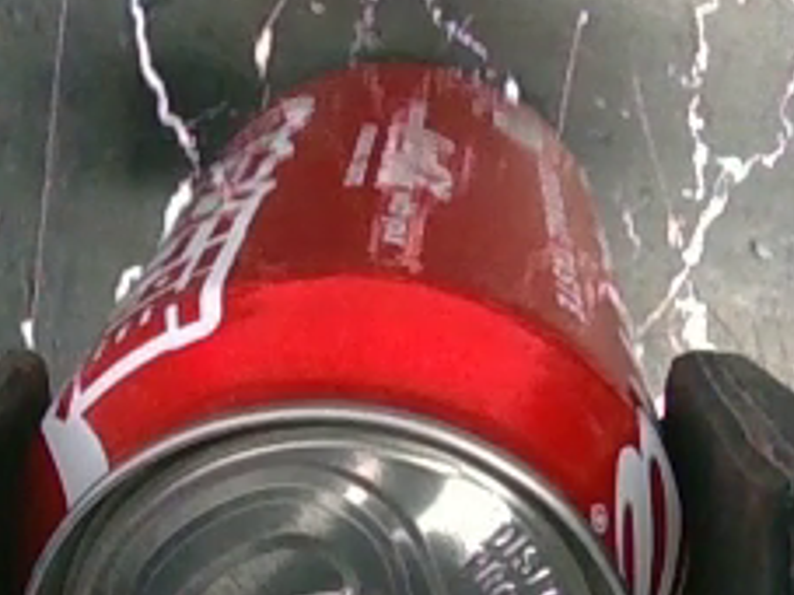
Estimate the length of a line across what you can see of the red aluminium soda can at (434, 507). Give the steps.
Physical size ≈ 5.6 cm
Endpoints: (32, 481), (681, 523)
Size in pixels = √((681 − 32)² + (523 − 481)²) = 650 px
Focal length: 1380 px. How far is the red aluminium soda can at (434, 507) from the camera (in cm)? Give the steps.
Depth = focal length × physical size / size in pixels = 1380 × 5.6 / 650 = 11.9 cm
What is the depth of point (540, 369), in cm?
11.4
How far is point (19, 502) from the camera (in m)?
0.12
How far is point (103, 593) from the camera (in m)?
0.11
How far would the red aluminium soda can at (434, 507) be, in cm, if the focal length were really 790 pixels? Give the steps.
Depth = focal length × physical size / size in pixels = 790 × 5.6 / 650 = 6.8 cm
